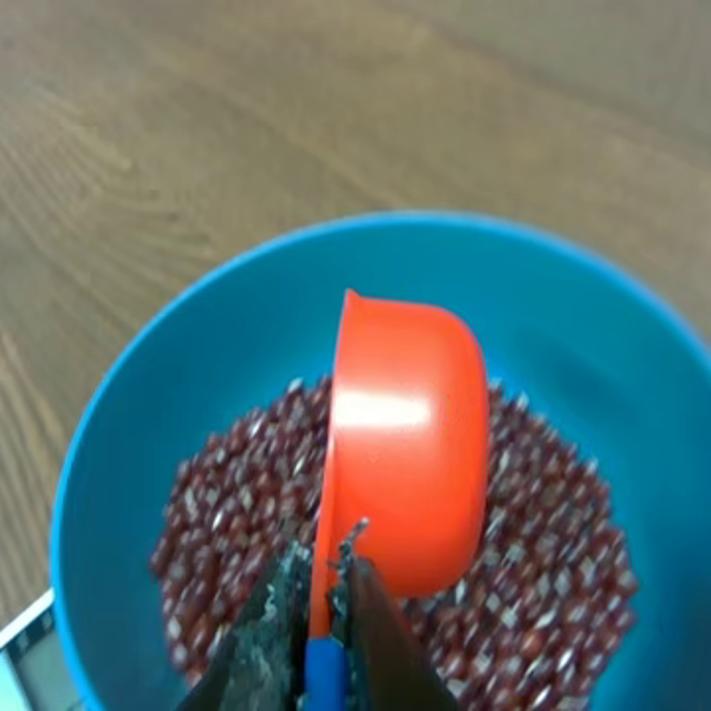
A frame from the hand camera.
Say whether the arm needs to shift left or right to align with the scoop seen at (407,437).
That's right.
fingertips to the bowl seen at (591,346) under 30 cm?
Yes.
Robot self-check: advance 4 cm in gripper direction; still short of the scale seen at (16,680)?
Yes.
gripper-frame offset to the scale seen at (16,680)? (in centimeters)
The fingertips will meet the scale seen at (16,680) after a gripper-frame move of 11.0 cm to the left, 12.0 cm down and 7.8 cm forward.
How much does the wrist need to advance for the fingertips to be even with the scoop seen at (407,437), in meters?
Roughly 0.024 m ahead of the tips.
